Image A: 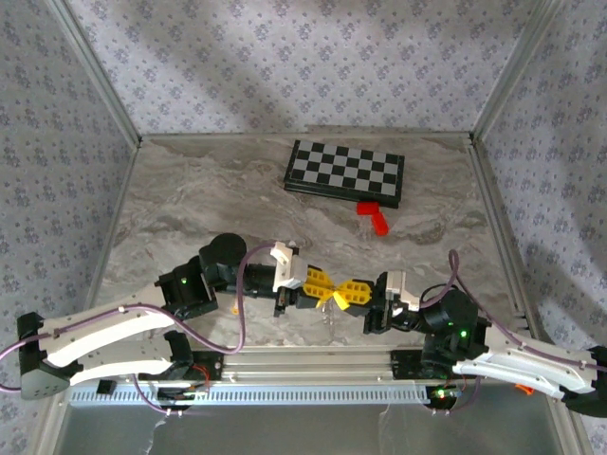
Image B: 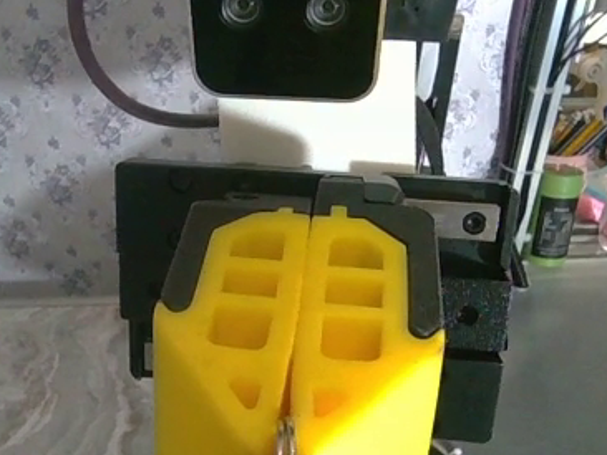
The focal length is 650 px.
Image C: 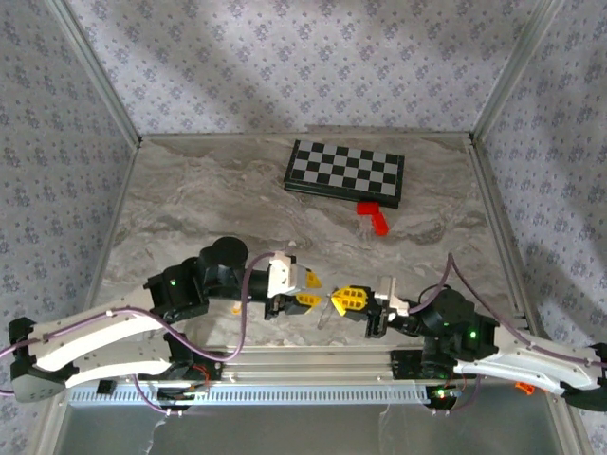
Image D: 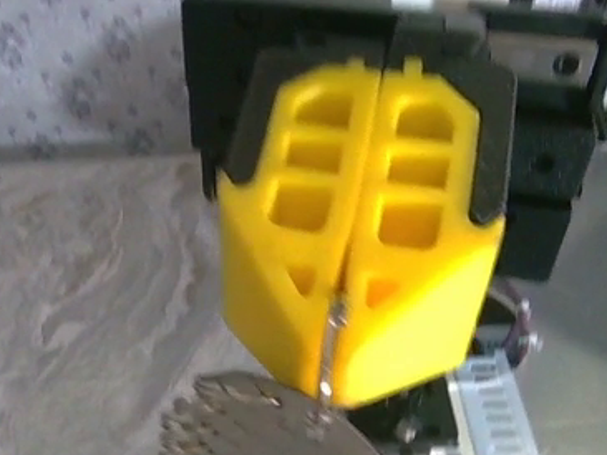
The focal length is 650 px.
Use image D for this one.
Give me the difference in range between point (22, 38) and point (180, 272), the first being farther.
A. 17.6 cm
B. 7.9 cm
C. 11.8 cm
C
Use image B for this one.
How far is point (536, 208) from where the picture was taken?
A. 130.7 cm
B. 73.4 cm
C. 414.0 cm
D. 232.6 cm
B
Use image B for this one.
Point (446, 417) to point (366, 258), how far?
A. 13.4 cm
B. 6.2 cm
B
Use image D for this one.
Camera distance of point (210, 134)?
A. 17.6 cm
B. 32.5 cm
A
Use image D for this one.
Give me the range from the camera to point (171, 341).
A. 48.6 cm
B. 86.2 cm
A
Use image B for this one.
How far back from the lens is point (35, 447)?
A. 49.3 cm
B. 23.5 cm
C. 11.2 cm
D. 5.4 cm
A
